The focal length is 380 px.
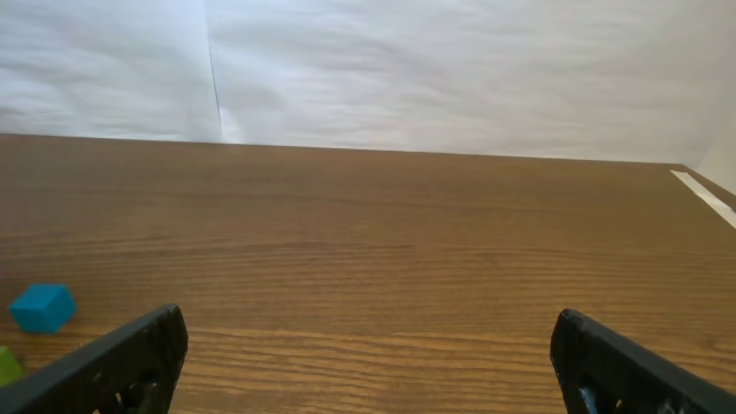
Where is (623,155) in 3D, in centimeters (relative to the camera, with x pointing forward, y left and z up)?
(65.5, -45.1, 9.7)

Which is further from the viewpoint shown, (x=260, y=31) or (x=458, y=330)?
(x=260, y=31)

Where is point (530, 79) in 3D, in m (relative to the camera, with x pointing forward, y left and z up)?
(0.582, -0.255, 0.204)

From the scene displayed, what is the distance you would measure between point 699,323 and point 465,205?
0.261 m

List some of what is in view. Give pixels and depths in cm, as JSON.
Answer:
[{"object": "white wall", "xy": [460, 69], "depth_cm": 57.2}, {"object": "blue cube", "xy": [43, 307], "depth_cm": 28.9}]

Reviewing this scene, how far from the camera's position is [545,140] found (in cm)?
63.6

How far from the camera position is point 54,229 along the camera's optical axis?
1.353 feet

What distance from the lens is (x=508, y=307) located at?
34.9cm

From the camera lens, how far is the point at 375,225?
450 mm

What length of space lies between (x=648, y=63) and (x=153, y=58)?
75.0 centimetres

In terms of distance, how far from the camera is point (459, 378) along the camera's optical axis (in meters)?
0.282

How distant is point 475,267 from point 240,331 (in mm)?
237

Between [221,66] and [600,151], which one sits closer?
[221,66]

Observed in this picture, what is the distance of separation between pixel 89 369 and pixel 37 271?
1.278ft

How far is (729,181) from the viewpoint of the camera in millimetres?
620

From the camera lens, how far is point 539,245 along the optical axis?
43.6 centimetres

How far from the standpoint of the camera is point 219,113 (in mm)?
605
